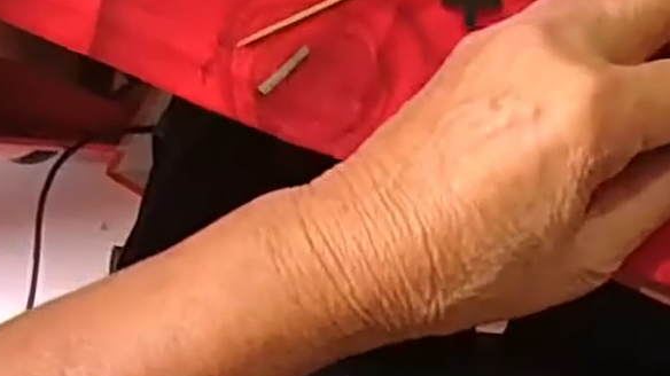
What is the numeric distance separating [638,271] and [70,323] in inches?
7.17

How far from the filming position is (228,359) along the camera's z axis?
0.743 ft

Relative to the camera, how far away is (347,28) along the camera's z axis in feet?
1.013

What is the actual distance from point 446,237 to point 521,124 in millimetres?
35

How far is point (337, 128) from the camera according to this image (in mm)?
309

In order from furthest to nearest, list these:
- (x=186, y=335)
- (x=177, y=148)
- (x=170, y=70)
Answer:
(x=177, y=148), (x=170, y=70), (x=186, y=335)

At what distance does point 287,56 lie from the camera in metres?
0.314

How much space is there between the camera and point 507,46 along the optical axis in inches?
9.16

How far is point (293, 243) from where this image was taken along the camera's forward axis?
0.235 m

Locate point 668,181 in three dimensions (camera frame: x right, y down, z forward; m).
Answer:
(0.099, -0.002, 0.248)

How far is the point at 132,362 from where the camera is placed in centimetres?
22.8

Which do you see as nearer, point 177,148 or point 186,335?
point 186,335

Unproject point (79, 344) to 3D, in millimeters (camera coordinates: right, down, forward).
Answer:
(-66, 41, 235)

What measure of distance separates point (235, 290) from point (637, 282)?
0.469 feet

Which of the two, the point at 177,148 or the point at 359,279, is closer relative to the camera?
the point at 359,279

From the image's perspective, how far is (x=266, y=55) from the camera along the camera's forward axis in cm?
31.5

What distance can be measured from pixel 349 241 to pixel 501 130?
0.163 ft

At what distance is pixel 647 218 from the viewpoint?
247mm

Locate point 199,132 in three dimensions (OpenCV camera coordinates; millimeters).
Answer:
(-68, -28, 453)

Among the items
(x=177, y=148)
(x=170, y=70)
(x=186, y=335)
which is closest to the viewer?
(x=186, y=335)

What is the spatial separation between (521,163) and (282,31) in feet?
0.410

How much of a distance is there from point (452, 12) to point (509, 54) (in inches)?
3.09
